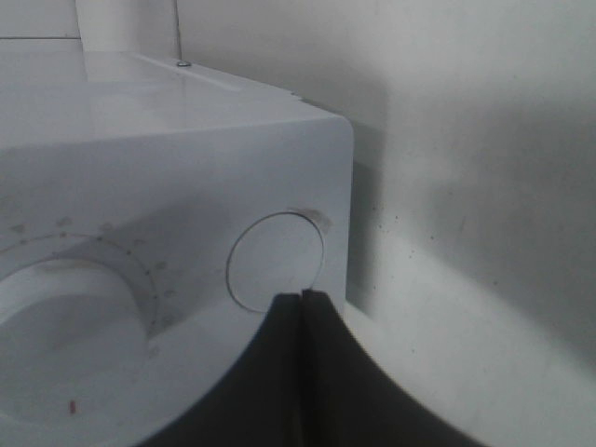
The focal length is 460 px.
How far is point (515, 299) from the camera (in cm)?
13.1
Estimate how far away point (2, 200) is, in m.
0.11
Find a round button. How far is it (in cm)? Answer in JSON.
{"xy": [276, 258], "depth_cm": 15.6}
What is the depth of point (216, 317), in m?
0.15
